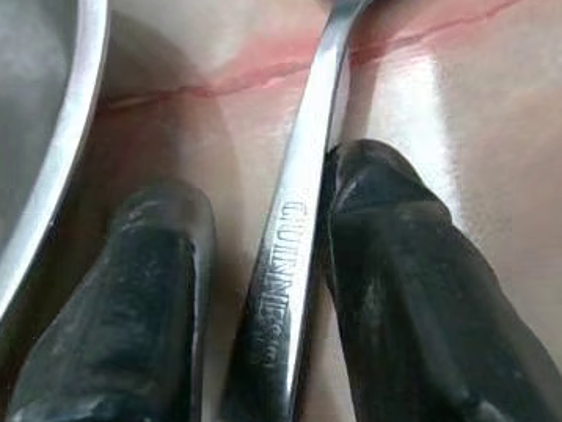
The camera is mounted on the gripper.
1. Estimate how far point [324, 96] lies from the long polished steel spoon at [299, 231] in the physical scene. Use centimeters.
around 2.8 centimeters
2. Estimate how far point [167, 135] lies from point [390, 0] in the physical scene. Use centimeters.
around 5.1 centimeters
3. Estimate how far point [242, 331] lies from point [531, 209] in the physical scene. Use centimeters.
around 4.7 centimeters
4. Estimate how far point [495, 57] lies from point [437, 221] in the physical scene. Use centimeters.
around 4.1 centimeters
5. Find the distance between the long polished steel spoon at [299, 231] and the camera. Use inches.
around 4.0 inches
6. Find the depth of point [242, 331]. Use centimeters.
around 9.5 centimeters
